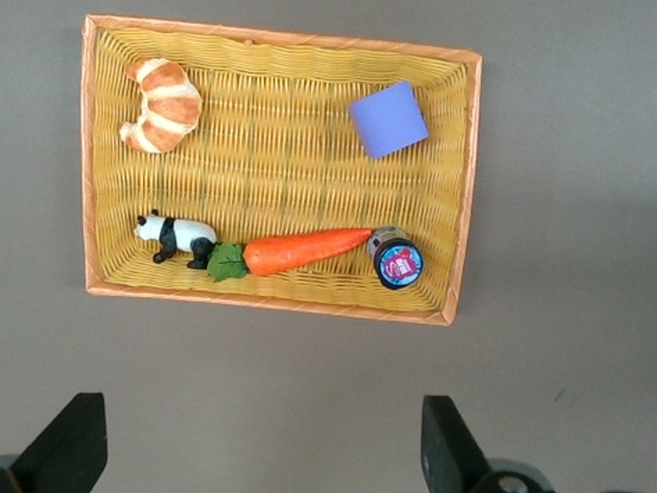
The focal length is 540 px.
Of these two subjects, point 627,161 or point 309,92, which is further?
point 627,161

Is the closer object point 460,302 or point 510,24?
point 510,24

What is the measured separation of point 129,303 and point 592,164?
0.56 metres

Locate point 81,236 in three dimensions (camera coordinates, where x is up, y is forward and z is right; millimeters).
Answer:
(12, 609, -288)

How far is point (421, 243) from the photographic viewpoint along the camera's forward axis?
0.62 metres

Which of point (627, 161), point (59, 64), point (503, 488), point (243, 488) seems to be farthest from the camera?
point (243, 488)

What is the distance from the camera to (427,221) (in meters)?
0.61

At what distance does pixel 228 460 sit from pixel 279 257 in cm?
28.0

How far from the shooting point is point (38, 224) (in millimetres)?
603

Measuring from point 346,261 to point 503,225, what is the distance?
0.614 feet

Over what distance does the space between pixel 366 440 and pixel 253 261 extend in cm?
27.6

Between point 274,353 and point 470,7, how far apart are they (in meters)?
0.45

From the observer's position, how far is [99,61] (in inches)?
20.65

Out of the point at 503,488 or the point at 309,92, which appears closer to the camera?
the point at 503,488

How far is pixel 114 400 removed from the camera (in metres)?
0.65

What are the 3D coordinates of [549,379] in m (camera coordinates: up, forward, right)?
(-0.162, 0.679, 0.269)

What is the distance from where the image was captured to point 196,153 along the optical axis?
59.4cm

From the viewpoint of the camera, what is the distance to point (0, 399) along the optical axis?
645 millimetres

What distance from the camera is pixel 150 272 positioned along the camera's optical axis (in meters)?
0.59

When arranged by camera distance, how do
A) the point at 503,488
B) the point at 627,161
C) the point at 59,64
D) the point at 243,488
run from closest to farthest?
1. the point at 503,488
2. the point at 59,64
3. the point at 627,161
4. the point at 243,488

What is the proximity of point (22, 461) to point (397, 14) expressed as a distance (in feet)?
1.87

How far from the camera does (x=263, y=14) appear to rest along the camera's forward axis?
570 mm

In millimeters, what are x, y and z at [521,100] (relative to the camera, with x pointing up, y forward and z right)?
(164, 606, 215)
